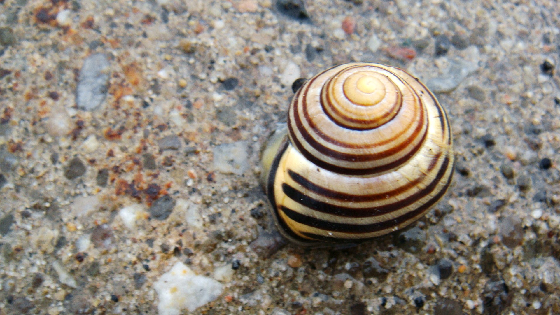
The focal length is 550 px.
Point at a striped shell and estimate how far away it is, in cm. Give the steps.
Location: (357, 155)
Opposite edges: (275, 219), (434, 98)
Size in pixels = √((434 - 275)² + (219 - 98)²) = 200 px
True size ≈ 1.9 cm
Depth = focal length × true size / size in pixels = 550 × 1.9 / 200 = 5.2 cm
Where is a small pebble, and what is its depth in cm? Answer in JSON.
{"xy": [93, 82], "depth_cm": 6.5}
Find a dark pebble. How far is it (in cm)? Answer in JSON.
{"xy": [496, 296], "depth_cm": 6.0}
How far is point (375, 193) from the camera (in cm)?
5.2
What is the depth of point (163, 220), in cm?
6.0
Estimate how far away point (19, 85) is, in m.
0.064
